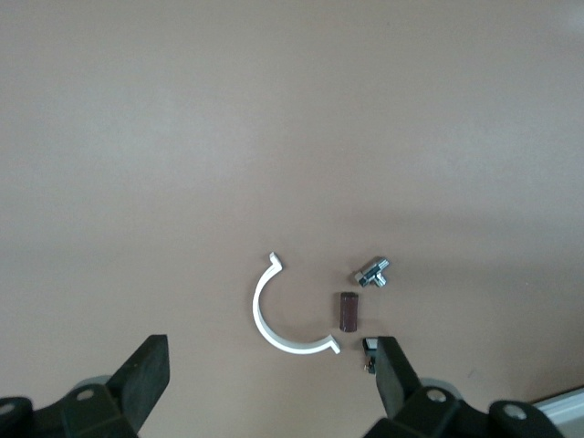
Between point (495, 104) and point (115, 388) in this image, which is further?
point (495, 104)

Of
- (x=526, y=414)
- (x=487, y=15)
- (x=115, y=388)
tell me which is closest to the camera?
(x=526, y=414)

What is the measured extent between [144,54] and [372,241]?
0.467 meters

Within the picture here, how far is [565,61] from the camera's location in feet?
1.807

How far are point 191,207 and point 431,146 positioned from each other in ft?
1.312

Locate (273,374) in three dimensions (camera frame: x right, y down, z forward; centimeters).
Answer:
(-3.8, 26.5, 61.5)

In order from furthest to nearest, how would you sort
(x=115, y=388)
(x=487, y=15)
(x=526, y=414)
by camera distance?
(x=487, y=15) > (x=115, y=388) > (x=526, y=414)

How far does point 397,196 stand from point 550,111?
0.278 meters

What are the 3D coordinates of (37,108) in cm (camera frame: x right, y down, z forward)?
(-40.6, -18.1, 55.3)

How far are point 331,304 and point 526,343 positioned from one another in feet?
1.147

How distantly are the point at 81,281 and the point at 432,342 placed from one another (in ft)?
1.991

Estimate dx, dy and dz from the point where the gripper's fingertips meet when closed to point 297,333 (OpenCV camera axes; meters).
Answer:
(0.014, 0.127, 0.442)

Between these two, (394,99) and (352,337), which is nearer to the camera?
(394,99)

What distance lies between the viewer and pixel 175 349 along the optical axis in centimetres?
60.7

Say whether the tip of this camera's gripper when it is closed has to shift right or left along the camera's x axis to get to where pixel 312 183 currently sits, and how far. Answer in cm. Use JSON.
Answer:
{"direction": "right", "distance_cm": 3.9}

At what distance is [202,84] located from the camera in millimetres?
551

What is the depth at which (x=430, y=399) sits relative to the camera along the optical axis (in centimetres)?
10.4

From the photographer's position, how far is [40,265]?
58.7 cm

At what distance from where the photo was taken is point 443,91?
1.822ft

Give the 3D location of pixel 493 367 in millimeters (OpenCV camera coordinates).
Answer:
(350, 254, 618)

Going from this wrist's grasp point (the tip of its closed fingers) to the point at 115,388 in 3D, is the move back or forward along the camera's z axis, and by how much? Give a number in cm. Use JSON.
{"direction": "back", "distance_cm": 4.8}

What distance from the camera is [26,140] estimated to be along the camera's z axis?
1.836 ft

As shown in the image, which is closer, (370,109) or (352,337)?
(370,109)

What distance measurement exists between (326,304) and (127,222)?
35.7cm

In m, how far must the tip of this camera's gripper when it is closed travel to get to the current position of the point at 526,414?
0.101

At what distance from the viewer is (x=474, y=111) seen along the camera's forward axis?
56.0cm

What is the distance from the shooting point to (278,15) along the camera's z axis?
0.539 meters
